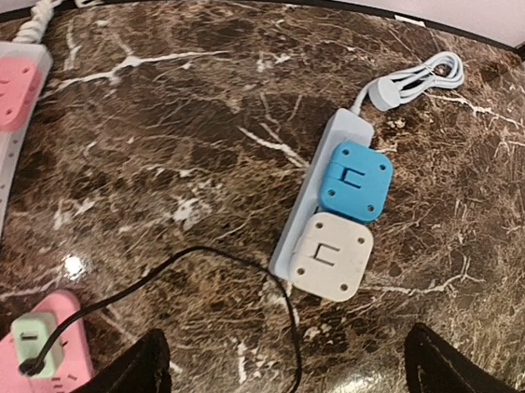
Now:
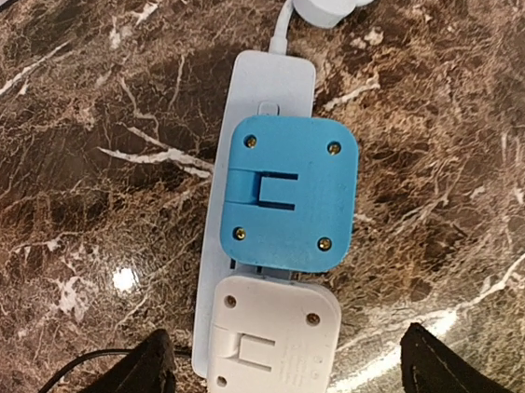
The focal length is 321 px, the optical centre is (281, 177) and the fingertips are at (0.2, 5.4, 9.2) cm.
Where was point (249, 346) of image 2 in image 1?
[324, 251]
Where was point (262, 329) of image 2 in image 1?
[334, 242]
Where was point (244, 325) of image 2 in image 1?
[324, 239]
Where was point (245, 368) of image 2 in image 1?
[318, 263]
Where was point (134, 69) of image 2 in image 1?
[270, 90]
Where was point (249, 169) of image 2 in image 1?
[342, 165]
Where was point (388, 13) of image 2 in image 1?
[410, 111]
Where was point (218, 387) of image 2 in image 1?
[297, 275]
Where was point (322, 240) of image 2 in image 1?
[369, 206]
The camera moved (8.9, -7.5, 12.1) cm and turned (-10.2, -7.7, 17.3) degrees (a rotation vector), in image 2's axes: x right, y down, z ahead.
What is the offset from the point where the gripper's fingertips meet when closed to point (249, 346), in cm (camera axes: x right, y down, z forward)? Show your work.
In image 1: (324, 251)
Lens distortion: too large to triangulate
Depth ≈ 12.2 cm
Right of the camera ≈ -1.3 cm
Down from the camera ≈ 7.2 cm
Offset = (right, down, depth) - fingertips = (-1.3, 7.2, 12.2) - (0.2, 5.4, 9.2) = (-1.5, 1.8, 3.0) cm
Between the fingers? no
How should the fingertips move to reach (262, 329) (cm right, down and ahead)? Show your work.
In image 1: (334, 242)
Lens distortion: significant, but it mostly cancels in the depth
With the camera's turn undone = (334, 242) rotated by (10.2, 7.7, -17.3) degrees = (387, 160)
Shift in y = 160 - 329 = -169 px
Pixels from centre = 160 - 177 = -17 px
Depth = (focal length × move down - pixels from centre × move ahead) / shift = (321 × (-7.5) - (-17) × 12.1) / (-169) = (-2407.5 - (-205.7)) / (-169) = -2201.8 / (-169) = 13.0 cm
Right of the camera ≈ -0.8 cm
Down from the camera ≈ 6.7 cm
Offset = (right, down, depth) - fingertips = (-0.8, 6.7, 13.0) - (0.2, 5.4, 9.2) = (-1.0, 1.3, 3.8) cm
Between the fingers? no
